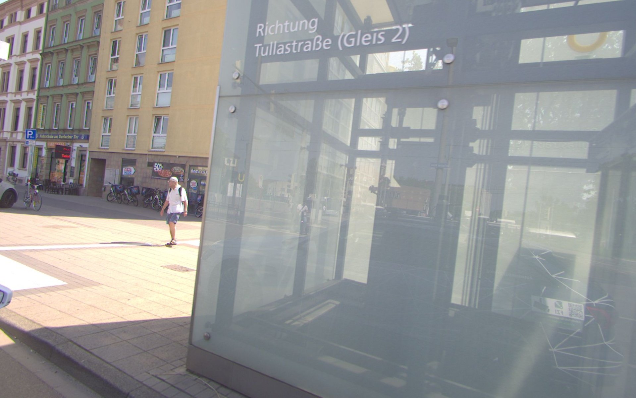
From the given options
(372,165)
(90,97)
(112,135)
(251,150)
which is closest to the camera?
(372,165)

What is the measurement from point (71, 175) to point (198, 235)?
20.9m

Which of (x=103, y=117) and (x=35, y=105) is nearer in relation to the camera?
(x=103, y=117)

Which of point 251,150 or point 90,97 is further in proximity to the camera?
point 90,97

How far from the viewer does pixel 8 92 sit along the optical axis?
3114cm

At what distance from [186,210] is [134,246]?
1540mm

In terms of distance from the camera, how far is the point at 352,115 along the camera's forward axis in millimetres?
2081

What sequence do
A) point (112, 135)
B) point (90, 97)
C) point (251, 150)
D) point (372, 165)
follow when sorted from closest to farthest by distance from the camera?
point (372, 165)
point (251, 150)
point (112, 135)
point (90, 97)

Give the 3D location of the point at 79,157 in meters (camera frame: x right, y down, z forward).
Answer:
(-18.60, -3.77, 25.38)

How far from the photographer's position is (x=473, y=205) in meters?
1.78

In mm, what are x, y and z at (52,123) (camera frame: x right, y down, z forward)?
(-22272, -6759, 27280)

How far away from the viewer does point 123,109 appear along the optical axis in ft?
73.6

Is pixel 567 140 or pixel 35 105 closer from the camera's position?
pixel 567 140

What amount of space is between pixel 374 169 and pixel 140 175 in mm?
22922

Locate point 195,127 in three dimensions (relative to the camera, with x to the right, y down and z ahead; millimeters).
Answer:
(-7220, -4507, 19067)

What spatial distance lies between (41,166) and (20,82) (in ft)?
32.6

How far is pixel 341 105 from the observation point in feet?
6.93

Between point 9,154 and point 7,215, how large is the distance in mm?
28101

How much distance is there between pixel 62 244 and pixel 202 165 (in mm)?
12158

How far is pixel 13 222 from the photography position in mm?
9504

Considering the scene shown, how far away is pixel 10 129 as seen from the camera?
31.0m

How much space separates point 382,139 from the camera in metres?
2.01

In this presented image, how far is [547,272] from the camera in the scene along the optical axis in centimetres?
158
